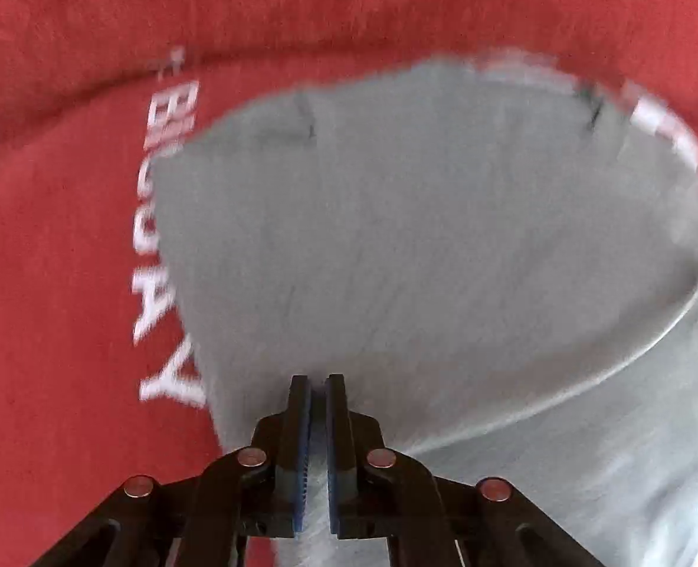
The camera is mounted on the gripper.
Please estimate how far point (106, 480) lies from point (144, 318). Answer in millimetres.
approx. 97 millimetres
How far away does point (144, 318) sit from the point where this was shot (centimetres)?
approx. 16.8 centimetres
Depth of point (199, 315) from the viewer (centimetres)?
approx. 17.0 centimetres
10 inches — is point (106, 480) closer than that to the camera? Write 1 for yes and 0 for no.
1
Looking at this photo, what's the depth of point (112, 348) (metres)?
approx. 0.163 metres
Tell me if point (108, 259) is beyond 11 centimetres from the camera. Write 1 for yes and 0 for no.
1
